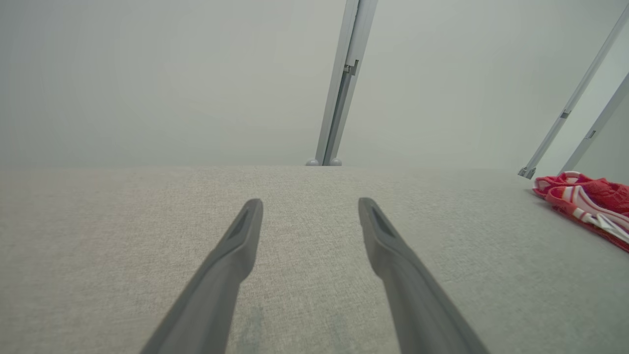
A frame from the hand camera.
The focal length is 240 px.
Between the surface at [562, 57] and the surface at [184, 181], how far is it? Answer in millimetres. Format: JSON Answer: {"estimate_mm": 1161}
What depth does the camera see the surface at [371, 161] at? Answer in millimetres. Format: JSON Answer: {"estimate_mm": 742}
camera to the surface at [562, 57] distance pls
Answer in millimetres. Format: JSON Answer: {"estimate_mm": 746}
What distance separates the surface at [184, 181] from the camera? Answer in millimetres. Format: JSON Answer: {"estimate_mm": 256}
which one is more distant the surface at [194, 126] or the surface at [137, 278]
Format: JSON Answer: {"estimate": "surface at [194, 126]"}
Compare the depth of the surface at [110, 290] and the surface at [488, 53]; which is closer to the camera? Format: JSON Answer: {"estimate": "surface at [110, 290]"}
Estimate the real-world distance between the surface at [110, 290] and the surface at [488, 53]. Answer in millimetres. Format: JSON Answer: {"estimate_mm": 924}
Measure the straight-line distance from the surface at [194, 126] to the surface at [371, 161]. Answer in millimetres. Format: JSON Answer: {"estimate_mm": 492}
